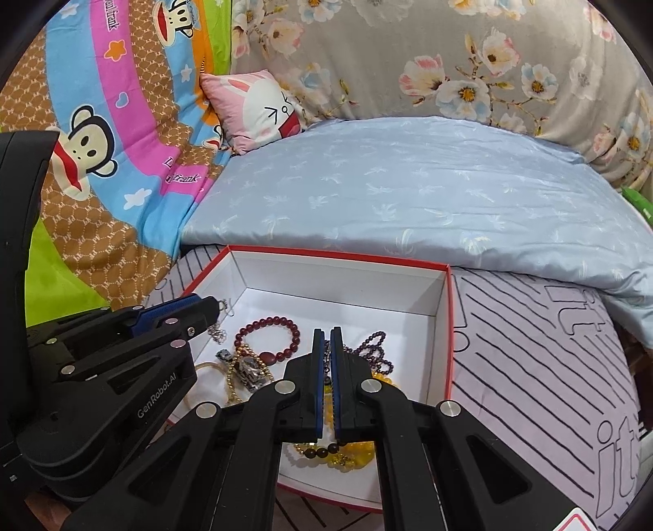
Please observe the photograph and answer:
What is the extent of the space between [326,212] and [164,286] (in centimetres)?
26.9

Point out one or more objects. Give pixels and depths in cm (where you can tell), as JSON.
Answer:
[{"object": "thin silver chain", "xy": [218, 334]}, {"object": "striped sheet", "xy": [530, 347], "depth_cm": 17.8}, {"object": "dark red bead bracelet", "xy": [267, 322]}]

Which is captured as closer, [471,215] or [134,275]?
[471,215]

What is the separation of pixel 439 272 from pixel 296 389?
0.539 ft

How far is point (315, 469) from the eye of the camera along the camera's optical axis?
0.466 ft

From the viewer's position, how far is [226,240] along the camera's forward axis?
1.175 feet

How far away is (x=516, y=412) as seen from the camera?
0.459 ft

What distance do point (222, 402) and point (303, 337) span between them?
0.328ft

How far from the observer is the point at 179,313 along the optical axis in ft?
0.39

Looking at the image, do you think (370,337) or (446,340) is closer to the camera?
(446,340)

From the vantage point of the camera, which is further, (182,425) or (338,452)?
(338,452)

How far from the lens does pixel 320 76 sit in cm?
76.8

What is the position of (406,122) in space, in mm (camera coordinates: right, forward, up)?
(287, 776, 557)

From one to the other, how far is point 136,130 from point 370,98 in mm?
818

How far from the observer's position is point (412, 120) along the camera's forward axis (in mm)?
781

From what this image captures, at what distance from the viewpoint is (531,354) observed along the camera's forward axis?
17.3 cm

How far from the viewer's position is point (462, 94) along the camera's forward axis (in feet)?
2.18

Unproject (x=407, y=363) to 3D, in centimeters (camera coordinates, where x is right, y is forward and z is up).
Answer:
(6.8, 20.1, -7.6)
